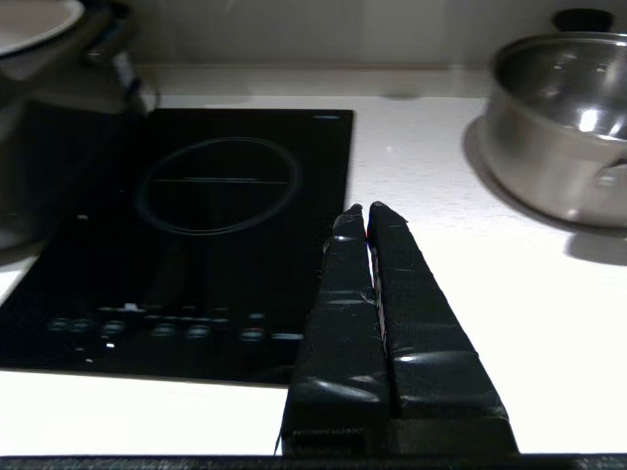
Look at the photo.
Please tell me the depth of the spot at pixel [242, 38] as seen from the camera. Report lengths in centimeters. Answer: about 63.7 centimeters
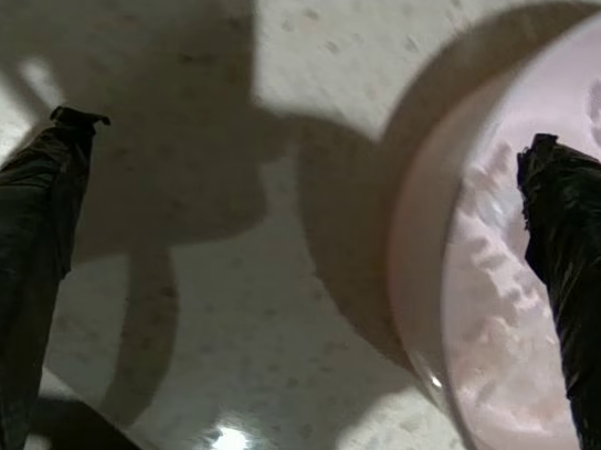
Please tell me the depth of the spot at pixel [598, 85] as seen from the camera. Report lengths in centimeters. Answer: about 18.7 centimeters
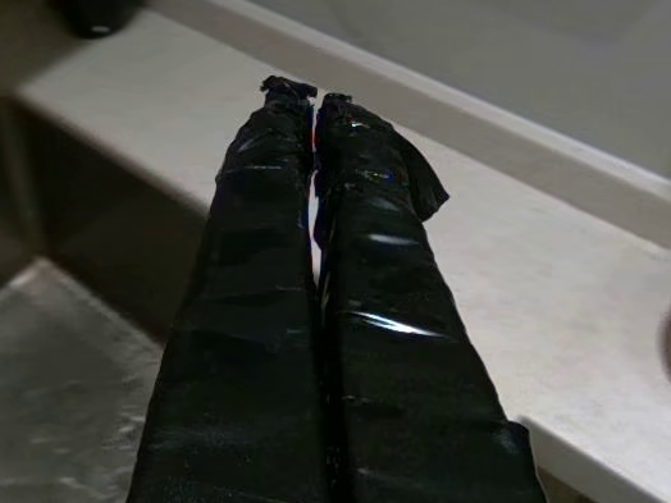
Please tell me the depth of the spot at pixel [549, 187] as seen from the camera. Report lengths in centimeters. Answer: about 59.2 centimeters
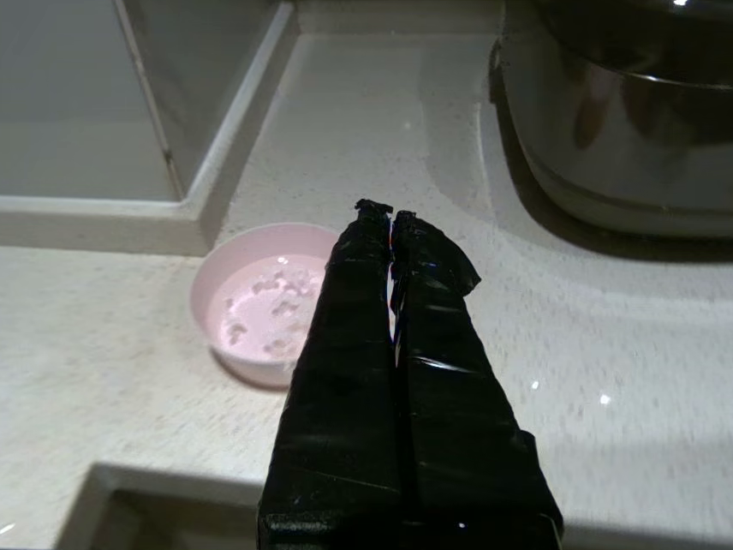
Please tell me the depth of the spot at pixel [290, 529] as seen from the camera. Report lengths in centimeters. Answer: about 6.5 centimeters
